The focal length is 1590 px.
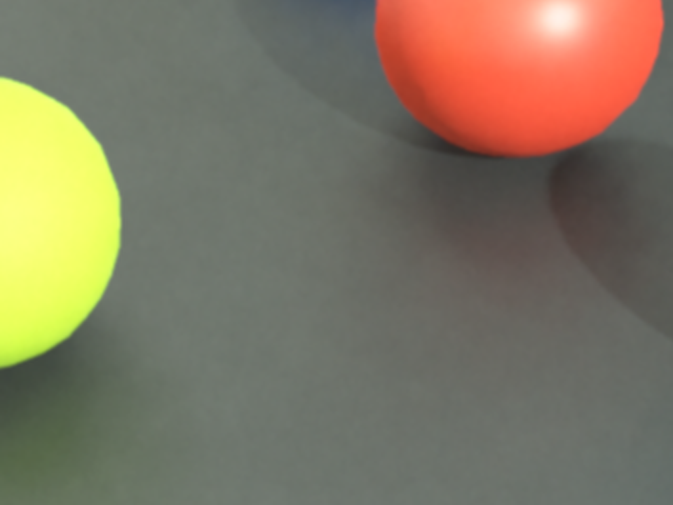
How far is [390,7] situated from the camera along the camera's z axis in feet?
1.46

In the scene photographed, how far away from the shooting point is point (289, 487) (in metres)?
0.37

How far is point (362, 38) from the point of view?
20.48 inches

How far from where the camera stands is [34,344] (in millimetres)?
369

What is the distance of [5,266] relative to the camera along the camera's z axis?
0.35 m
